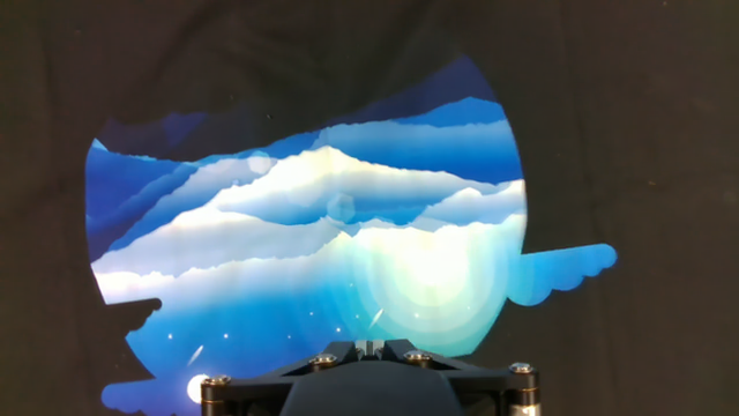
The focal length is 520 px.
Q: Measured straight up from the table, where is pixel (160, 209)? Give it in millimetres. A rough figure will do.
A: Approx. 0 mm
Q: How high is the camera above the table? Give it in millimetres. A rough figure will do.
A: Approx. 434 mm
